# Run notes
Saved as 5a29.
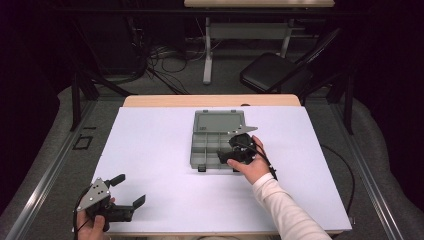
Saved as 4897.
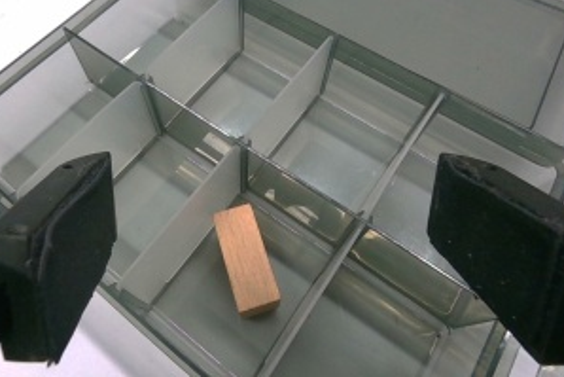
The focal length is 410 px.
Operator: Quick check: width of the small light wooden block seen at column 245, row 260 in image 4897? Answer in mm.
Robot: 14
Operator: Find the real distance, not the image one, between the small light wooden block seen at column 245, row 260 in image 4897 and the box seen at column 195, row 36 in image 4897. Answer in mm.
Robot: 95
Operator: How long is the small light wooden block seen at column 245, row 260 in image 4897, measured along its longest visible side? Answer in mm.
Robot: 36
